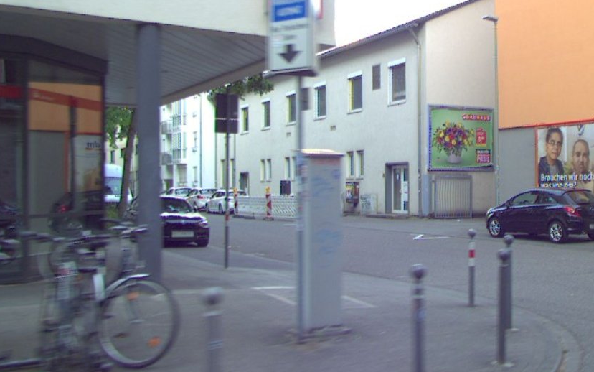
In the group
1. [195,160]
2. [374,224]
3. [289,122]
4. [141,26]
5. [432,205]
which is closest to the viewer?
[141,26]

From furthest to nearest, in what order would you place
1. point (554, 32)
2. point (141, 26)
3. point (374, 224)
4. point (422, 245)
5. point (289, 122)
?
point (289, 122) > point (374, 224) > point (554, 32) > point (422, 245) > point (141, 26)

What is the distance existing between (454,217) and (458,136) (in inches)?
141

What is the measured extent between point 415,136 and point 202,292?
24175mm

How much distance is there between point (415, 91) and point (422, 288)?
22.7m

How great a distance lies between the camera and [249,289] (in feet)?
30.5

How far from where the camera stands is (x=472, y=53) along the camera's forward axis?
32.2 metres

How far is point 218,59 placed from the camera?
11545mm

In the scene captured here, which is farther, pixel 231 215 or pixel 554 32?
pixel 554 32

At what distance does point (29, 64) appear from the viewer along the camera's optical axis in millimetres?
12075

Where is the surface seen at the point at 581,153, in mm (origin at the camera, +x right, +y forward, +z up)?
(9146, 22129, 1011)

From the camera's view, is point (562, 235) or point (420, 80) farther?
point (420, 80)

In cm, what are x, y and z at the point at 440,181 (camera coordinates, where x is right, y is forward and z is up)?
(649, 3143, 20)

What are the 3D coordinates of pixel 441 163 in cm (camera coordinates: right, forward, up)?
(649, 3137, 96)

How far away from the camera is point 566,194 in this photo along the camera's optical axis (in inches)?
732

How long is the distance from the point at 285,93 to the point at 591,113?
1017 inches

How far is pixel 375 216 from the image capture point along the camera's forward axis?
32892mm

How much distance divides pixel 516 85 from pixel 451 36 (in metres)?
7.80

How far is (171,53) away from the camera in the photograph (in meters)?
11.0

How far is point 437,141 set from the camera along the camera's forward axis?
103ft

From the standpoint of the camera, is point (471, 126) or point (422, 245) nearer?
point (422, 245)

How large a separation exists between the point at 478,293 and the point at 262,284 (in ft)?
9.96

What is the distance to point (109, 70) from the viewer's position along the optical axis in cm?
1264
